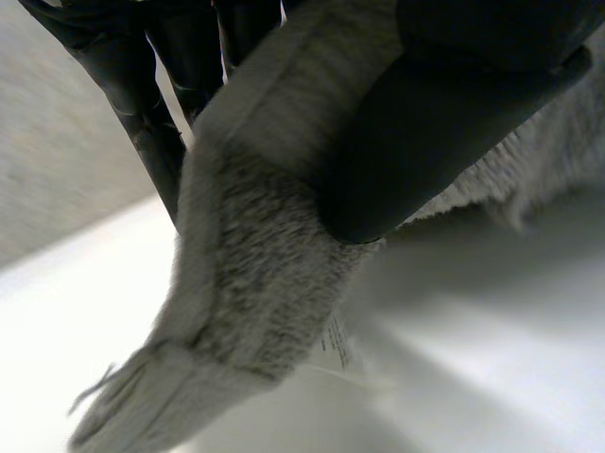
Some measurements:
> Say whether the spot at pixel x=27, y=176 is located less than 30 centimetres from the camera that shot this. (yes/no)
No.
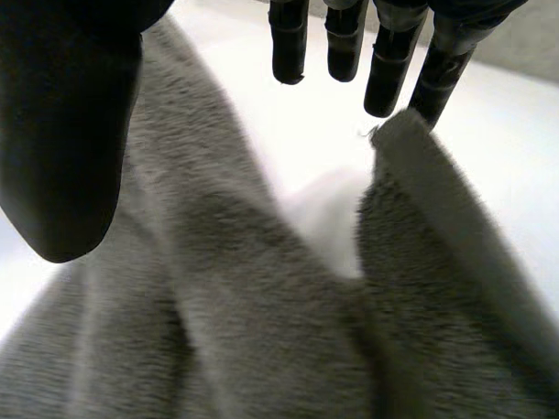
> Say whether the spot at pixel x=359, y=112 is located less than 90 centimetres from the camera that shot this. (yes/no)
Yes.
